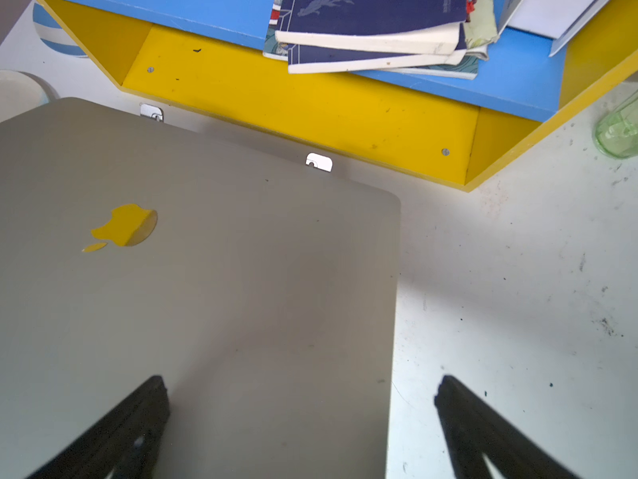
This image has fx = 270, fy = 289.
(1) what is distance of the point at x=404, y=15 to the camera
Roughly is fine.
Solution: around 19 cm
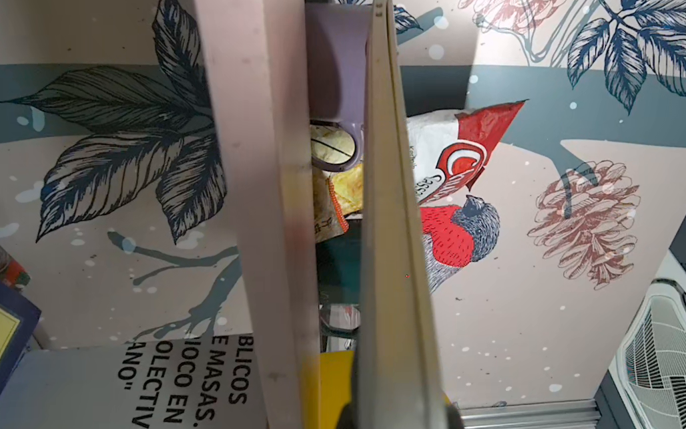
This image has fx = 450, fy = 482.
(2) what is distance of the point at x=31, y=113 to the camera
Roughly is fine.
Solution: around 54 cm
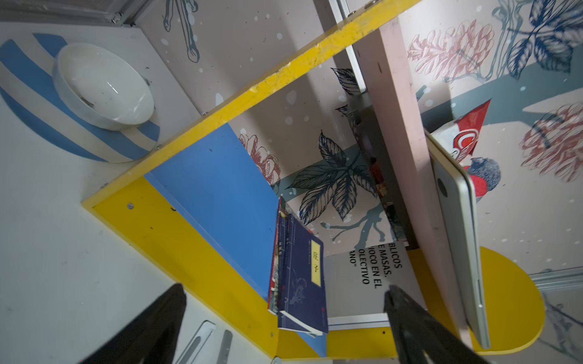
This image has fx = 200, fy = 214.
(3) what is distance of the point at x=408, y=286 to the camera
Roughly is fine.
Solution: around 42 cm
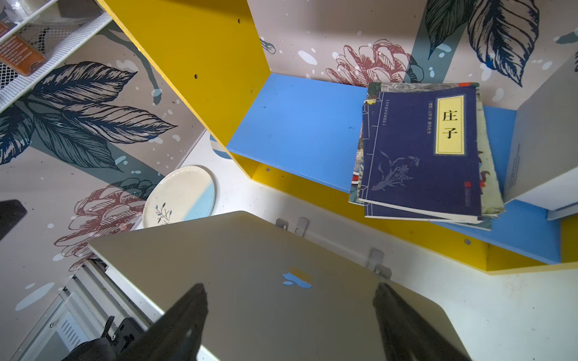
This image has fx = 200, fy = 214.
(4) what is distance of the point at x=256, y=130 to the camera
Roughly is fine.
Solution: around 41 cm
